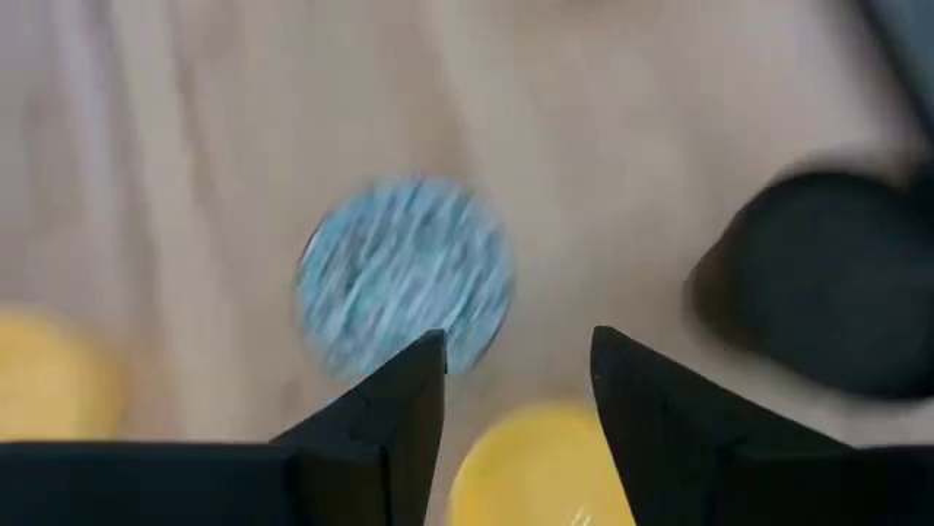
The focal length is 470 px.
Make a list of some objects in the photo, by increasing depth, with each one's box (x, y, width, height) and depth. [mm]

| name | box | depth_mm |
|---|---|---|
| yellow round object | [448, 405, 187, 121] | 272 |
| yellow round object | [0, 311, 124, 130] | 274 |
| blue white round coaster | [298, 177, 216, 201] | 276 |

